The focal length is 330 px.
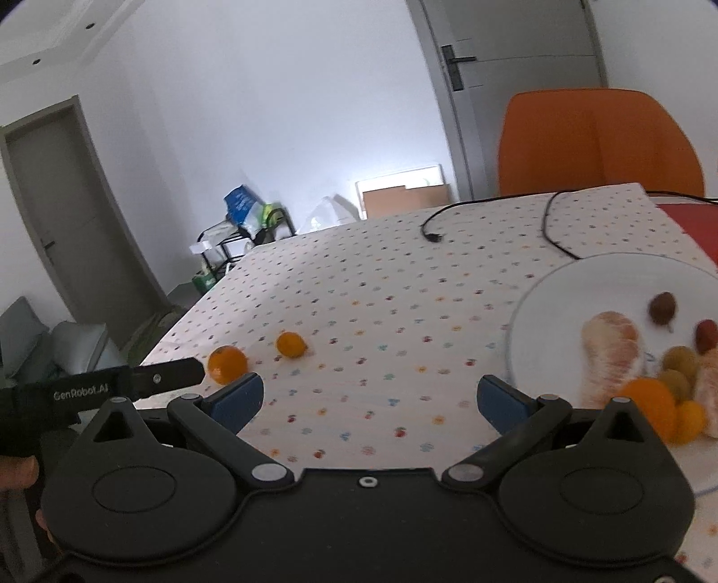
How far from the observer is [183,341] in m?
0.40

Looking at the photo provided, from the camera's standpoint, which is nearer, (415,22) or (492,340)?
(492,340)

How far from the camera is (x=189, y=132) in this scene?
1.75m

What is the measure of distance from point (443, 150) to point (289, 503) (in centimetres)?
170.5

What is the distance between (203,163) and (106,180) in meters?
0.99

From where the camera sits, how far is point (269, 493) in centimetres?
5.0

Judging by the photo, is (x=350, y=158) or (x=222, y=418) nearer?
(x=222, y=418)

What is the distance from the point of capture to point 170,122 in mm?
1722

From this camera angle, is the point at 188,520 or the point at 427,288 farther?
the point at 427,288

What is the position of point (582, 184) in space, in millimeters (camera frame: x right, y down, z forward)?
(429, -227, 548)

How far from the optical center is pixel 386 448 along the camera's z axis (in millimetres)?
197

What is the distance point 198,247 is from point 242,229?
1.122ft

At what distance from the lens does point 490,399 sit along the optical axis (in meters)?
0.11

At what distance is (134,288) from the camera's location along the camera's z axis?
2231 millimetres

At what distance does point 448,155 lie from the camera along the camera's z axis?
60.28 inches

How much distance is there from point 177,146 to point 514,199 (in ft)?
7.25

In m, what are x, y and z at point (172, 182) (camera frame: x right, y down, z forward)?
(-1.398, -0.821, 1.992)

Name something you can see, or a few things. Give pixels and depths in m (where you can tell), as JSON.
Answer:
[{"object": "white plate", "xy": [584, 287], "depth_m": 0.220}, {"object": "orange chair", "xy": [597, 139], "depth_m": 0.520}, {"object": "black cable", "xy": [545, 224]}]
